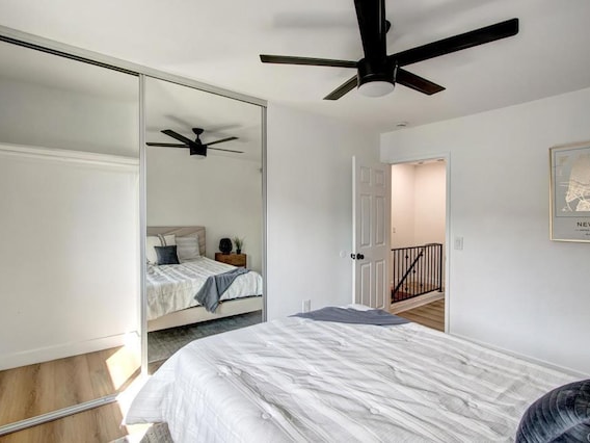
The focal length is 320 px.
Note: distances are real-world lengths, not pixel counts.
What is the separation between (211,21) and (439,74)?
170 centimetres

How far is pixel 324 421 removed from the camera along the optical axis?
1106 millimetres

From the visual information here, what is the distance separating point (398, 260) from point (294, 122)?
3.55 meters

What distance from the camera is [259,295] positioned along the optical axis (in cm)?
307

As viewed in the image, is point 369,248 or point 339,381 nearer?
point 339,381

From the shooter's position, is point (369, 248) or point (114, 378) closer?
point (114, 378)

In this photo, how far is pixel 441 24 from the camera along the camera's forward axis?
1803 mm

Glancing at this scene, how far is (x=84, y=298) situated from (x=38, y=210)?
767 millimetres

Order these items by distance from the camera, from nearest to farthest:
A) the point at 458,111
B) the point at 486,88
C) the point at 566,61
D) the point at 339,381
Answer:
1. the point at 339,381
2. the point at 566,61
3. the point at 486,88
4. the point at 458,111

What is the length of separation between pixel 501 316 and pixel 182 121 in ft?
11.5

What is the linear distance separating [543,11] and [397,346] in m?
1.95

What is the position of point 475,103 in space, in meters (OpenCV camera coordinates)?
(1.73, -1.13, 3.04)

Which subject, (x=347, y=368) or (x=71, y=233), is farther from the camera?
(x=71, y=233)

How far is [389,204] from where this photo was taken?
414cm

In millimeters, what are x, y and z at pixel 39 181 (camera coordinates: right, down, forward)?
(-1861, -293, 2351)

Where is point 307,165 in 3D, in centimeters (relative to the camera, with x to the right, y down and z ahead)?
(14, -60, 344)

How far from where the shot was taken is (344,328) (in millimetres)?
1974

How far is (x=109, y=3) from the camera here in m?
1.67

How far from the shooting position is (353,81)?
6.45ft

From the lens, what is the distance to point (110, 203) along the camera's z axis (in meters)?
2.62

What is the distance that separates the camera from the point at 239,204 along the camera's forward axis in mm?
2962

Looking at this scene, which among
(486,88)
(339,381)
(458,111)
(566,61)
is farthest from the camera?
(458,111)

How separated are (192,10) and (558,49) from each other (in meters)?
2.28
